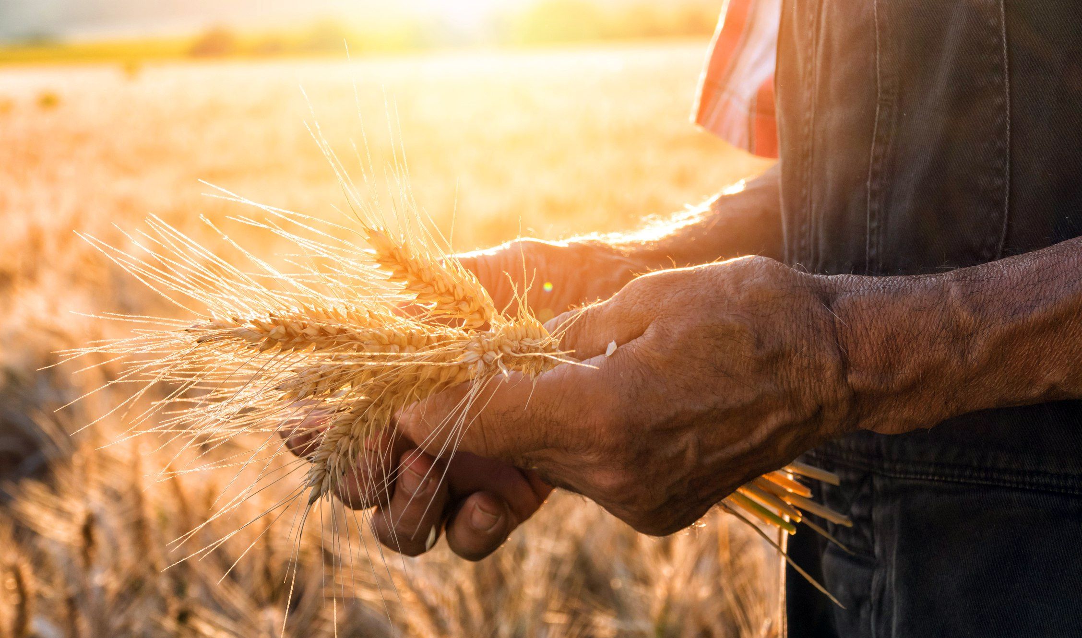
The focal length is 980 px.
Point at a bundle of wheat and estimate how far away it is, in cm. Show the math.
Position in the image: (336, 349)
Endpoints: (108, 317), (833, 479)
Size in the image = sqrt((833 - 108)^2 + (479 - 317)^2) = 743 px
Physical size: about 32.0 cm
Depth = focal length * physical size / size in the image = 980 * 32.0 / 743 = 42.2 cm
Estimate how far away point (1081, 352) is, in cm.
35.8
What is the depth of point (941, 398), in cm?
37.6
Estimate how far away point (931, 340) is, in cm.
37.1
